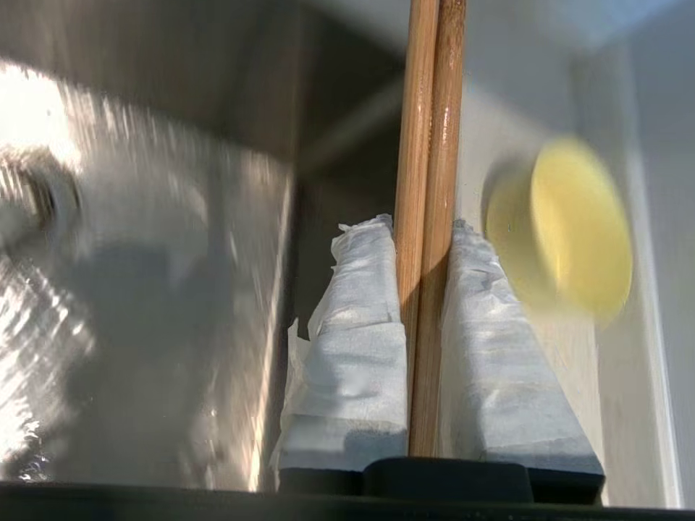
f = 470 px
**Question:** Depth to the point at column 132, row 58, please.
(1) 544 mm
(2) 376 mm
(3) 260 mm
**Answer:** 2

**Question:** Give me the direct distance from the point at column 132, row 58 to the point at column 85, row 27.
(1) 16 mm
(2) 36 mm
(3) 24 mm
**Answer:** 2

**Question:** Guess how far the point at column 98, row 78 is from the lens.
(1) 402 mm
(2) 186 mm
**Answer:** 1

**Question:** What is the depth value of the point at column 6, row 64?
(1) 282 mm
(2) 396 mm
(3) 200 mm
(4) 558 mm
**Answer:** 2

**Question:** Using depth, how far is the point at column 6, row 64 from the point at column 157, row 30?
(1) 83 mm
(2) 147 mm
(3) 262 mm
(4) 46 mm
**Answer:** 2

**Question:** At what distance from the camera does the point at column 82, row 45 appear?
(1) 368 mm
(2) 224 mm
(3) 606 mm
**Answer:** 1

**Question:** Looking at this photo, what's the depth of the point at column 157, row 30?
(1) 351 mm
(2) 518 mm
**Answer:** 1

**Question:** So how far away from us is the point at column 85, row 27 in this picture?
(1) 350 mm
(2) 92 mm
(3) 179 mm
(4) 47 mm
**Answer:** 1

